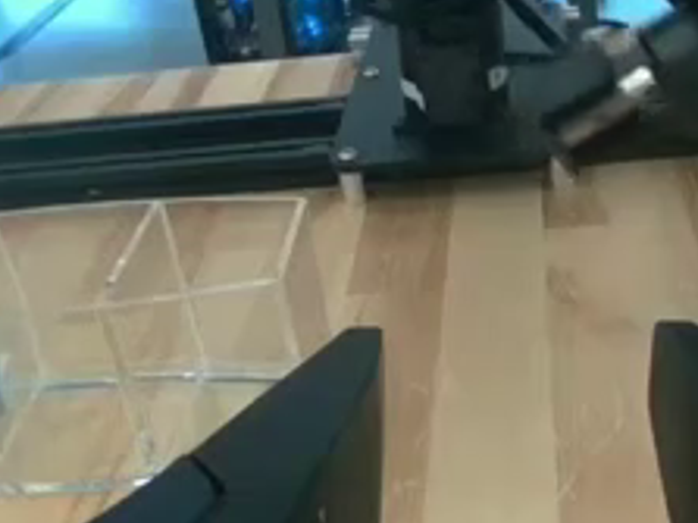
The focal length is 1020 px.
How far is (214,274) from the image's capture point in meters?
0.487

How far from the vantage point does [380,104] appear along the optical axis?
0.554m

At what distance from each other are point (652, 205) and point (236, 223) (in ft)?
0.678

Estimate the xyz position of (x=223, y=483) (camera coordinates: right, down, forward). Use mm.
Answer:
(-8, 15, 72)

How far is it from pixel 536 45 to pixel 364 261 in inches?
6.05

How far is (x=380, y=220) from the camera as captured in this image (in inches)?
19.70

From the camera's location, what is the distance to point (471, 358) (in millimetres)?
399

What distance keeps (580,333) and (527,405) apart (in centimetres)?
4.5

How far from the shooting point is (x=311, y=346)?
425 millimetres

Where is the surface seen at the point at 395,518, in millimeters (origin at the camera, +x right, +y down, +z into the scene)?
(16, 83, 338)

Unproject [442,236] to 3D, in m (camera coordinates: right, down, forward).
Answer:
(0.045, -0.012, 0.479)

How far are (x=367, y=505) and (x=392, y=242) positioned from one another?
389 mm

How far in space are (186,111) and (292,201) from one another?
0.400 feet

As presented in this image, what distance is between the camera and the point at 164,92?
67.8 centimetres

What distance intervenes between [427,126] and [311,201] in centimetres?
7.1

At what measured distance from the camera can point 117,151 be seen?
1.949ft

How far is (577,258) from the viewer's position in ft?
1.461

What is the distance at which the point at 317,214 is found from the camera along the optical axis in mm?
517

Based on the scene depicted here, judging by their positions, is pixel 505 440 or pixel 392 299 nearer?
pixel 505 440
